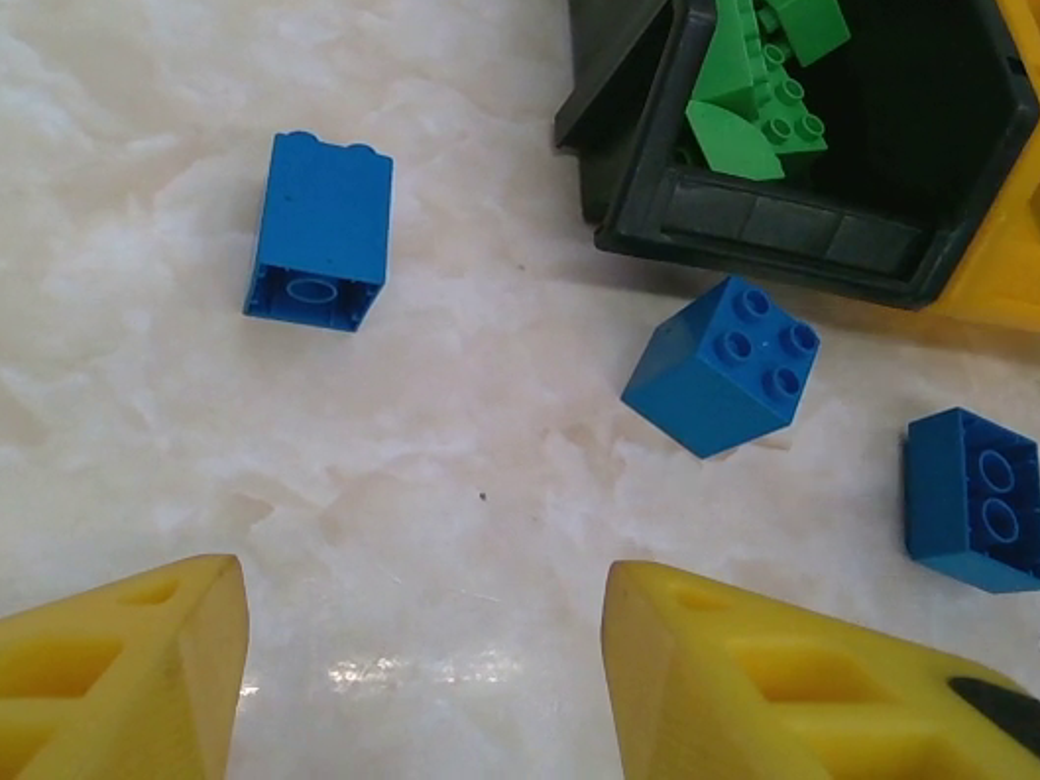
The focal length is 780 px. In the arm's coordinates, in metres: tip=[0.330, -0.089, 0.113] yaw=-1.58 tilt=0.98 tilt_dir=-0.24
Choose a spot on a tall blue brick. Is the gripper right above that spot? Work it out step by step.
Tall blue brick: pixel (319, 230)
Where the gripper would land: (283, 652)
Offset right in the picture ≈ -0.006 m (as if seen from straight overhead; perspective puts the point's pixel right of the landing spot)
Offset up in the picture ≈ 0.093 m
Picture right, in the arm's axes = (cos(yaw), sin(yaw)) = (cos(-1.58), sin(-1.58)) = (-0.009, -1.000)
Picture up, in the arm's axes = (-sin(yaw), cos(yaw)) = (1.000, -0.009)
Move = offset right × picture right + offset up × picture up = -0.006 × (-0.009, -1.000) + 0.093 × (1.000, -0.009) = (0.093, 0.005) m
Goal = tip + move = (0.330, -0.089) + (0.093, 0.005) = (0.423, -0.084) m
Length of the move = √(0.093² + 0.005²) = 0.093 m
Lined up (within 0.02 m)? 0.093 ≥ 0.02, so no
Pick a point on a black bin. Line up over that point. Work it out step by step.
Black bin: pixel (639, 132)
Where the gripper would land: (283, 652)
Offset right in the picture ≈ 0.075 m
Offset up in the picture ≈ 0.128 m
Picture right, in the arm's axes = (cos(yaw), sin(yaw)) = (cos(-1.58), sin(-1.58)) = (-0.009, -1.000)
Picture up, in the arm's axes = (-sin(yaw), cos(yaw)) = (1.000, -0.009)
Move = offset right × picture right + offset up × picture up = 0.075 × (-0.009, -1.000) + 0.128 × (1.000, -0.009) = (0.127, -0.076) m
Goal = tip + move = (0.330, -0.089) + (0.127, -0.076) = (0.457, -0.165) m
Length of the move = √(0.127² + (-0.076)²) = 0.148 m
Lined up already (within 0.02 m)? 0.148 ≥ 0.02, so no
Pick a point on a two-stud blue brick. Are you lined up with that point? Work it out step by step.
Two-stud blue brick: pixel (978, 500)
Where the gripper would land: (283, 652)
Offset right in the picture ≈ 0.208 m
Offset up in the picture ≈ 0.047 m
Picture right, in the arm's axes = (cos(yaw), sin(yaw)) = (cos(-1.58), sin(-1.58)) = (-0.009, -1.000)
Picture up, in the arm's axes = (-sin(yaw), cos(yaw)) = (1.000, -0.009)
Move = offset right × picture right + offset up × picture up = 0.208 × (-0.009, -1.000) + 0.047 × (1.000, -0.009) = (0.045, -0.208) m
Goal = tip + move = (0.330, -0.089) + (0.045, -0.208) = (0.375, -0.297) m
Length of the move = √(0.045² + (-0.208)²) = 0.213 m
Lined up (within 0.02 m)? 0.213 ≥ 0.02, so no
